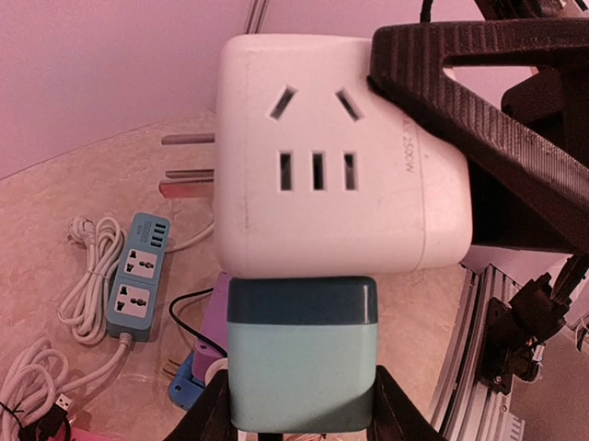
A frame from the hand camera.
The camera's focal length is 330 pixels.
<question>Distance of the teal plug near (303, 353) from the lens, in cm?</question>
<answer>7.7 centimetres</answer>
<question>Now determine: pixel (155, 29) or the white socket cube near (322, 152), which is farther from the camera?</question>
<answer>pixel (155, 29)</answer>
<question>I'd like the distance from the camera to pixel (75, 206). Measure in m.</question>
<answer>0.406 metres</answer>
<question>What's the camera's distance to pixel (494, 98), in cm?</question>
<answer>48.3 centimetres</answer>
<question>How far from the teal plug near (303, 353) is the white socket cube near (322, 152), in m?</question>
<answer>0.049 metres</answer>
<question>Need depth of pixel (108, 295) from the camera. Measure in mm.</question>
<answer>317 millimetres</answer>
